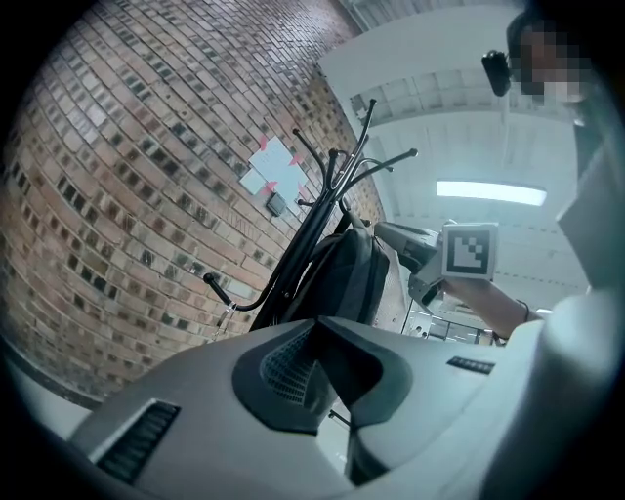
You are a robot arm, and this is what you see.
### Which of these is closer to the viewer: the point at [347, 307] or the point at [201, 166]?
Should be the point at [347, 307].

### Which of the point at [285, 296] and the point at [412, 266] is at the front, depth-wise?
The point at [412, 266] sits closer.

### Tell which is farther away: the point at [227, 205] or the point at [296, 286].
It would be the point at [227, 205].

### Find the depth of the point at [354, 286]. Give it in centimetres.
Its depth is about 22.0 centimetres.

